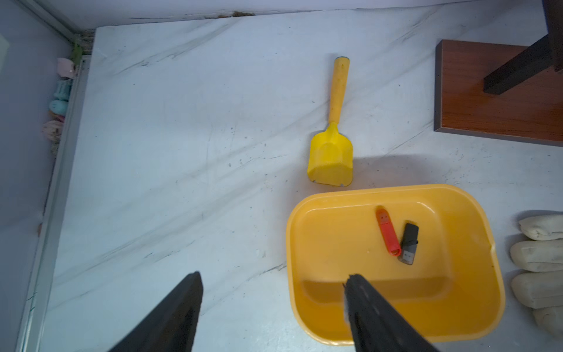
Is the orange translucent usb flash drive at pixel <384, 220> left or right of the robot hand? Right, no doubt.
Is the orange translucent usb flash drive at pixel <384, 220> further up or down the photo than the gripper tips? In the photo, the orange translucent usb flash drive at pixel <384, 220> appears further up.
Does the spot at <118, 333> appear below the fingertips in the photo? Yes.
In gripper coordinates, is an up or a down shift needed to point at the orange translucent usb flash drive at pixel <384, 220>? You'd move down.
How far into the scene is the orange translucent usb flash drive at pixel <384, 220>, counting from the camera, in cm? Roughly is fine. That's 30 centimeters.
